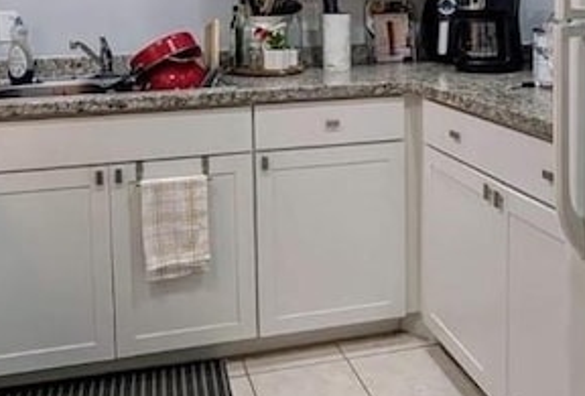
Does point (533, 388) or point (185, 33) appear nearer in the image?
point (533, 388)

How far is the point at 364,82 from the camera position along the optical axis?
8.62 feet

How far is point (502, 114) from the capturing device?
6.66ft

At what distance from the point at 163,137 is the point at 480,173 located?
0.95 metres

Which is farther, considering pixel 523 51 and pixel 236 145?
pixel 523 51

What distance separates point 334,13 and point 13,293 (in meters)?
1.49

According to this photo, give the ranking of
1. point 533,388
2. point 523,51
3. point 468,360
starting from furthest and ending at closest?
point 523,51, point 468,360, point 533,388

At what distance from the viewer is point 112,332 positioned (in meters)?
2.50

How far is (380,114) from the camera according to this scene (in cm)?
262

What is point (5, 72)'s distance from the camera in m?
2.81

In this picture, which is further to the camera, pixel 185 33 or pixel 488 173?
pixel 185 33

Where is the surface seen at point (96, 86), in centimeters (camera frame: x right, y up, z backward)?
(-70, 40, -278)

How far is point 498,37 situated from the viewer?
8.94ft

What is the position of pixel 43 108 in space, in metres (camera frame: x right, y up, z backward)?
(-0.73, 0.26, -2.28)

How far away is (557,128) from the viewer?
135 cm

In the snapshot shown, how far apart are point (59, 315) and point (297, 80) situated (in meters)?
1.09

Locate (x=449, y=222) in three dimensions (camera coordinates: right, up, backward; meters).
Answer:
(0.49, -0.07, -2.48)

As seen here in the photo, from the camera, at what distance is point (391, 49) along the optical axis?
10.4ft

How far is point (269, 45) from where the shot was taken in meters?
2.79

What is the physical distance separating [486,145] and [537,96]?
20 centimetres

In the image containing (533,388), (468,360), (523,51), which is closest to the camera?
(533,388)

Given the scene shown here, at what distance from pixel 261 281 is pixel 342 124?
22.8 inches

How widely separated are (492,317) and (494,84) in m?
0.73
